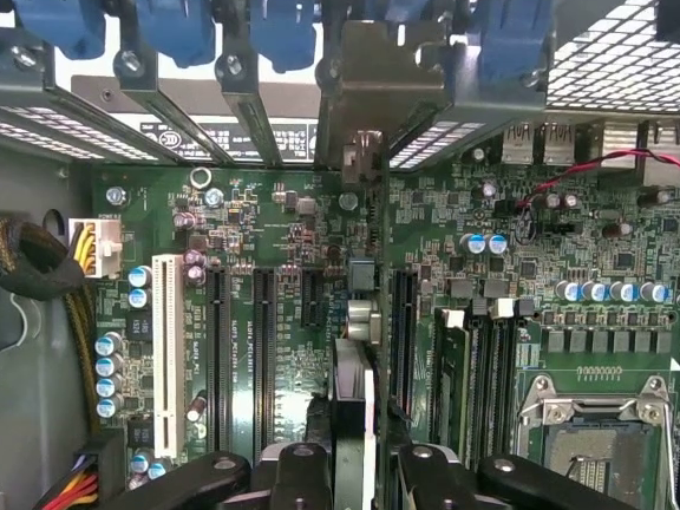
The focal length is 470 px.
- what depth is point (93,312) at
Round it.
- approx. 20 centimetres
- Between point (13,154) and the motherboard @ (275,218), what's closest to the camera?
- point (13,154)
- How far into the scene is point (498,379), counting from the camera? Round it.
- approx. 21 centimetres
